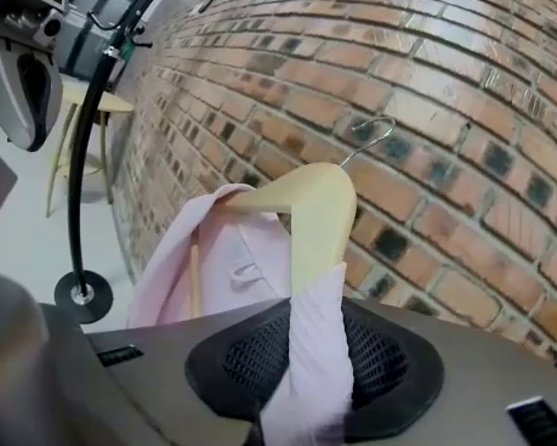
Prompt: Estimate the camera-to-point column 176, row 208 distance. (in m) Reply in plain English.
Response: I'd estimate 0.545 m.

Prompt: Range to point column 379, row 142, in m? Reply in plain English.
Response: The depth is 0.216 m.

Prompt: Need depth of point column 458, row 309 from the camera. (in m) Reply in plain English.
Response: Its depth is about 0.165 m.

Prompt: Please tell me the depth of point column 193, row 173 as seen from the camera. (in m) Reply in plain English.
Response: 0.483 m.

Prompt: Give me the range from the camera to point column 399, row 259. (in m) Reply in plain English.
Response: Roughly 0.211 m from the viewpoint.

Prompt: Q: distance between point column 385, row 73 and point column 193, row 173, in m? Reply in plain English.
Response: 0.494 m or so.

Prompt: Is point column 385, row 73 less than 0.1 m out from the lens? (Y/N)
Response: N

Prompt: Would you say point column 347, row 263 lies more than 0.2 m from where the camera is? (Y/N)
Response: Y

